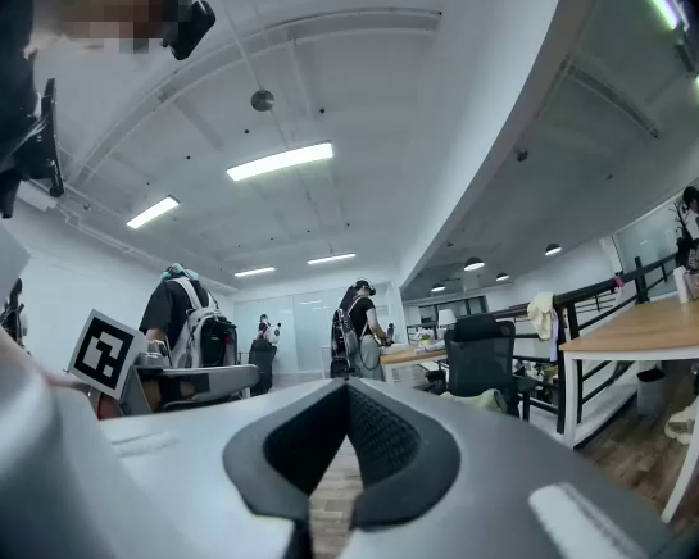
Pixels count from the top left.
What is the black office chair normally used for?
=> Sitting at a desk
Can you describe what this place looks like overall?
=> It is a bright, white-walled indoor workspace with long ceiling lights, seen past gray and black gripper jaws. A few people wearing backpacks stand around the room, and there are wooden-topped tables and a black office chair. A dark railing runs along the right side.
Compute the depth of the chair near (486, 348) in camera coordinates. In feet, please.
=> Roughly 3.7 ft
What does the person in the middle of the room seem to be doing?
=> Standing and working at a table
